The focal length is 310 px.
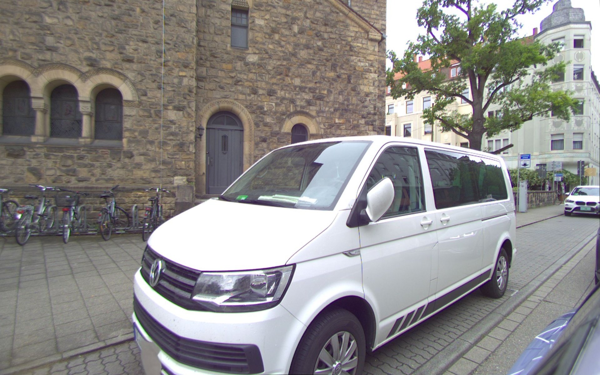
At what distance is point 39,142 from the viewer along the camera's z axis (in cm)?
794

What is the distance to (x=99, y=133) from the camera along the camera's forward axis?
339 inches

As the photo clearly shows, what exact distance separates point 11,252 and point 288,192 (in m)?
6.13

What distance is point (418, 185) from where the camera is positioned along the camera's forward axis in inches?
112

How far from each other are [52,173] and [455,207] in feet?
30.2

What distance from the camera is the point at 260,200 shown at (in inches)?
97.0

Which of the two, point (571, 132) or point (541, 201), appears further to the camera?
point (571, 132)

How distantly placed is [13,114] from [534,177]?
44.2 m

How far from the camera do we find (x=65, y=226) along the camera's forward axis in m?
6.57

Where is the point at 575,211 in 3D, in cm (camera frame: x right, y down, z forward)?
(1458, 139, 1619)

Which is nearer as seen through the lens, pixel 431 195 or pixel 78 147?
pixel 431 195

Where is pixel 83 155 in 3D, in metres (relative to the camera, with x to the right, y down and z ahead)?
(-5.56, -0.71, 8.14)

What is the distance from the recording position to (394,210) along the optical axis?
2.95 meters

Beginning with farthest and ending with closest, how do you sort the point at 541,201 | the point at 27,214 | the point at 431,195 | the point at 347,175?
1. the point at 541,201
2. the point at 27,214
3. the point at 431,195
4. the point at 347,175

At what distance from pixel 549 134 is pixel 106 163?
42859 millimetres

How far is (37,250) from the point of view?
5858 mm

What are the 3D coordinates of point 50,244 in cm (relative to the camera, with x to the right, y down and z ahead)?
(-504, 120, 635)

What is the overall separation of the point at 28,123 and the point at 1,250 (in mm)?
3797

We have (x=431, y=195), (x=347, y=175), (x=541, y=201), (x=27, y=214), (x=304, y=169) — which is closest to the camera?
(x=347, y=175)

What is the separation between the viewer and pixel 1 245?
6.29m

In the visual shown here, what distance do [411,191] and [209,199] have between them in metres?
1.98

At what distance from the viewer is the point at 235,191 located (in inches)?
129

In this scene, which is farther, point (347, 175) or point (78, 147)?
point (78, 147)
